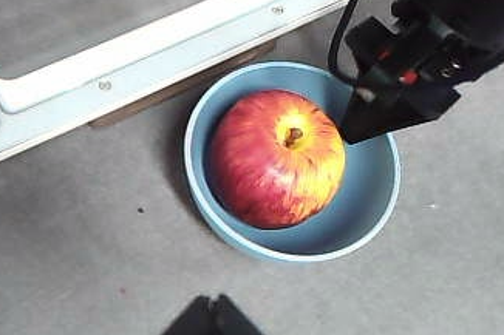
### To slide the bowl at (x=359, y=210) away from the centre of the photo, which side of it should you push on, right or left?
left

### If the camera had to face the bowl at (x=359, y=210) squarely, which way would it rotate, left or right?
right

